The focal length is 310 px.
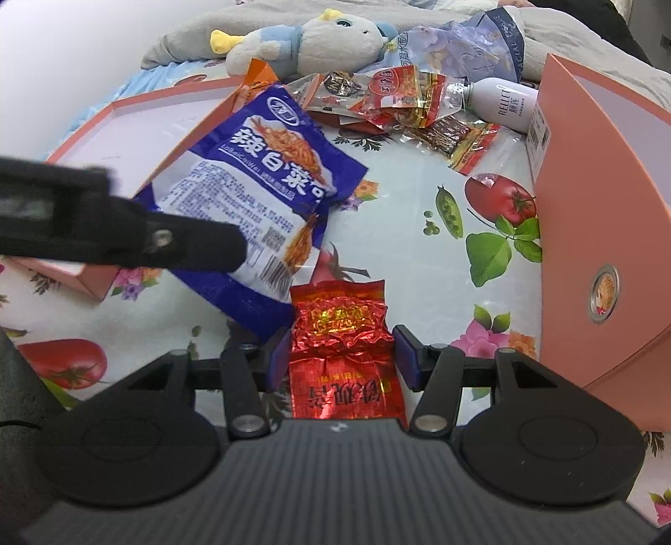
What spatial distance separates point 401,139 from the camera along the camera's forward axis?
0.300m

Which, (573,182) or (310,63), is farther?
(310,63)

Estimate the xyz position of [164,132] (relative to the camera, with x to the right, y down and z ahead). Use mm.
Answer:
(-242, -173, 353)

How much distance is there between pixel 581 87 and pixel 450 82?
181 millimetres

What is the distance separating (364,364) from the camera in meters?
0.131

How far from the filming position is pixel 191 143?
27.8cm

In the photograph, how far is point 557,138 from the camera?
193 millimetres

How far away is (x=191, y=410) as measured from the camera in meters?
0.055

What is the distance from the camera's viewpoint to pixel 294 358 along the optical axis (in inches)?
5.22

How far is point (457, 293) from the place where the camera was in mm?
189

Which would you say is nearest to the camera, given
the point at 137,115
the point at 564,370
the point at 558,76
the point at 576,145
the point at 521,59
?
the point at 564,370

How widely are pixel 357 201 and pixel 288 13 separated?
0.560 m

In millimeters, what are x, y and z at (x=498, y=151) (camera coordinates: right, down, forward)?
(168, -114, 288)

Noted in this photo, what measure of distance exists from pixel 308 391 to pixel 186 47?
0.800m

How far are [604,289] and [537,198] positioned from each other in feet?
0.538

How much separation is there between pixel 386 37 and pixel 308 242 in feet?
1.247

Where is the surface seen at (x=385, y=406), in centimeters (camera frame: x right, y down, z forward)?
(1.9, 6.3, 12.1)

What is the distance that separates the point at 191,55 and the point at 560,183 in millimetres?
786

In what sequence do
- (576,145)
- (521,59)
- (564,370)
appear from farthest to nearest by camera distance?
1. (521,59)
2. (576,145)
3. (564,370)

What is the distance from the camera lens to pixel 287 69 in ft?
1.254

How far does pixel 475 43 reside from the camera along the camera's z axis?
1.041 feet

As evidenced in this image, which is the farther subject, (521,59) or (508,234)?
(521,59)

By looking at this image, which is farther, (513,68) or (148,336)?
(513,68)
